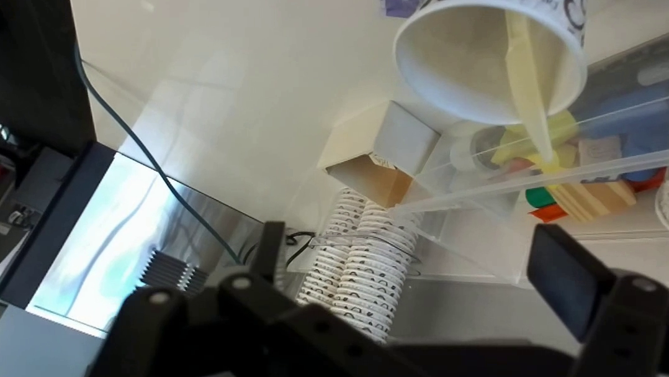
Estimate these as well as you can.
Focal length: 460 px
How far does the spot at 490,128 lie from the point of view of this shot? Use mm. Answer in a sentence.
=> From the lens, the spot at 490,128 is about 416 millimetres away.
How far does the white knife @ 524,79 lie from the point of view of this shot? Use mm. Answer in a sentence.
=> From the lens, the white knife @ 524,79 is about 235 millimetres away.
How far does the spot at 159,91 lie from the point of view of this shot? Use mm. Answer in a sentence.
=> From the lens, the spot at 159,91 is about 718 millimetres away.
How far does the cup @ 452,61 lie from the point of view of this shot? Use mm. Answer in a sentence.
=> From the lens, the cup @ 452,61 is about 258 millimetres away.
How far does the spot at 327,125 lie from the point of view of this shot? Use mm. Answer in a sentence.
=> From the lens, the spot at 327,125 is about 606 millimetres away.
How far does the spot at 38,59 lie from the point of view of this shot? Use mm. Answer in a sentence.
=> From the lens, the spot at 38,59 is about 3327 millimetres away.
